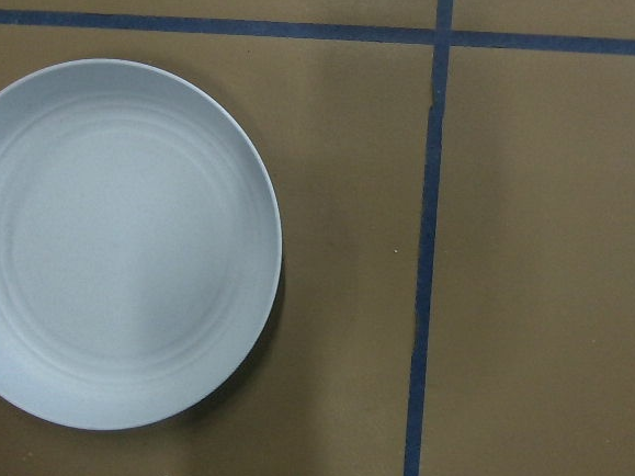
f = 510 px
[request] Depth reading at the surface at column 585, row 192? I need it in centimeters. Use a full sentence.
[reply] The distance from the camera to the surface at column 585, row 192 is 32.3cm.
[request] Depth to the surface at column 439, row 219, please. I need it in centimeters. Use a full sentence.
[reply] Relative to the camera, the surface at column 439, row 219 sits at a depth of 32.9cm.
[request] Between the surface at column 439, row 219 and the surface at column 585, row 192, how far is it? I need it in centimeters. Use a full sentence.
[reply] The vector from the surface at column 585, row 192 to the surface at column 439, row 219 has a length of 9.5cm.
